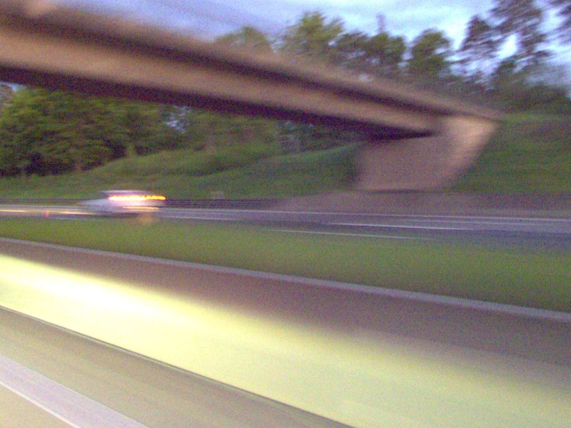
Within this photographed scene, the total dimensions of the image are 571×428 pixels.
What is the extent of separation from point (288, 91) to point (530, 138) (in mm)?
16234

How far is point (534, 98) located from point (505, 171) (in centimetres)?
4186

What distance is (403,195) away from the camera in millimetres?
31480

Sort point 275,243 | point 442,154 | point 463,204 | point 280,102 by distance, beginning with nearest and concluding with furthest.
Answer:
point 275,243 < point 280,102 < point 463,204 < point 442,154

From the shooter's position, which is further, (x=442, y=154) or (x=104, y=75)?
(x=442, y=154)

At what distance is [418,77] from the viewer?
92.8 feet

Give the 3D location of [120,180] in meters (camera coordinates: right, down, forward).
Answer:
(-18.23, -3.69, 63.38)

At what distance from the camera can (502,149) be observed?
103 ft

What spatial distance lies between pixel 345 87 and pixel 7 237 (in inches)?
711

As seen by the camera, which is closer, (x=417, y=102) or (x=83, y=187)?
(x=417, y=102)

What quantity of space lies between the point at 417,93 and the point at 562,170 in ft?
26.8

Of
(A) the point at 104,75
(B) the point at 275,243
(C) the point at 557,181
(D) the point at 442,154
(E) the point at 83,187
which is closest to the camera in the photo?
(B) the point at 275,243

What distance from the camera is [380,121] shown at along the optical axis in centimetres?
2822

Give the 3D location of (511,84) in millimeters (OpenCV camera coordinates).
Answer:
(28019, -15488, 66706)

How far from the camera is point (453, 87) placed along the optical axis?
102 feet

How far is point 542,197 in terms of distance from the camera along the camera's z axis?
85.5 feet

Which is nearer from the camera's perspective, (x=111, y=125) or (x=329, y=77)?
(x=329, y=77)

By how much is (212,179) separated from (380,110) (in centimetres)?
2417

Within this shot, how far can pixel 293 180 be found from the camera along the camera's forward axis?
41.6m

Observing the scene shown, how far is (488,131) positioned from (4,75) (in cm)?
2784

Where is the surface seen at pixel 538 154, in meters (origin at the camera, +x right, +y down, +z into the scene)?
(13.86, -3.15, 29.53)

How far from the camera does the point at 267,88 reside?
22.4 m

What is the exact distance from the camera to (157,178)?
2319 inches
